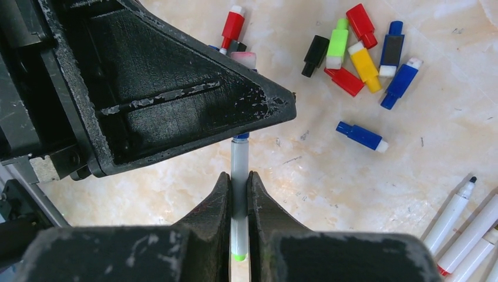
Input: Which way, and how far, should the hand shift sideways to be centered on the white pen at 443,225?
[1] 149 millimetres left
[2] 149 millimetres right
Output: 2
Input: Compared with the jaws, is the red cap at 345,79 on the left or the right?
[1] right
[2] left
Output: 1
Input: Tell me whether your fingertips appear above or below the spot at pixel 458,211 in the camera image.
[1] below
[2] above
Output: 2
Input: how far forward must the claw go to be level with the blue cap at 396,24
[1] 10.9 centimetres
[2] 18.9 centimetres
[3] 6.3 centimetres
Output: 1
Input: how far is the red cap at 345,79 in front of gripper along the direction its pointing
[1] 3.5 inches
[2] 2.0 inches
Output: 1
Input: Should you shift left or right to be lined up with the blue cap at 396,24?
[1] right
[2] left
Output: 1
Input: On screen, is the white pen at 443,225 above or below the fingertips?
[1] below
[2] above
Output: 1
